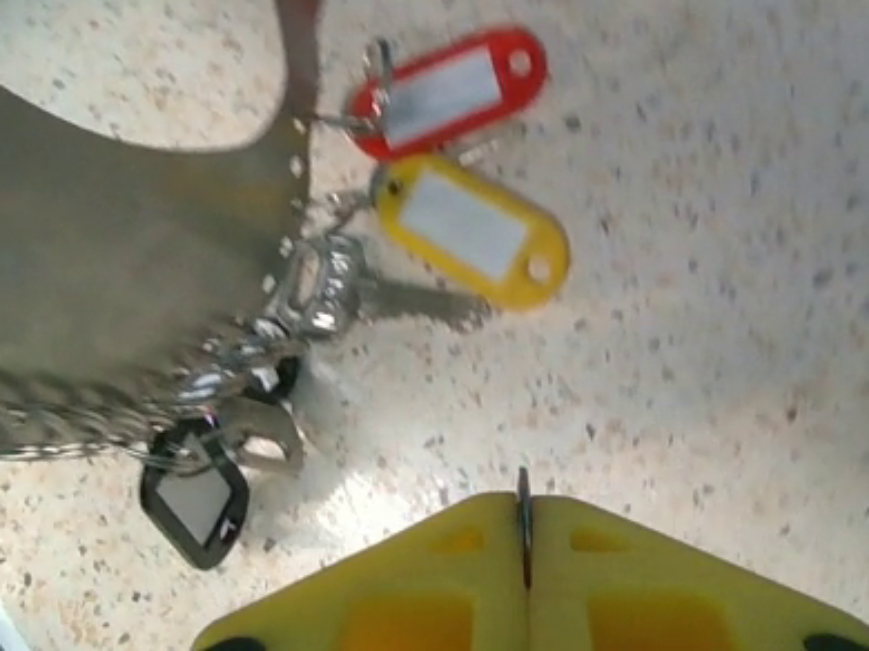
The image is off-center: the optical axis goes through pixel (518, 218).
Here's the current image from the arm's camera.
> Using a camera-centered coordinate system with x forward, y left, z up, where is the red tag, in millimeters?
[204, 9, 32]
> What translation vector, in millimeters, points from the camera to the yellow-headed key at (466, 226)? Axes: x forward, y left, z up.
[198, 12, -2]
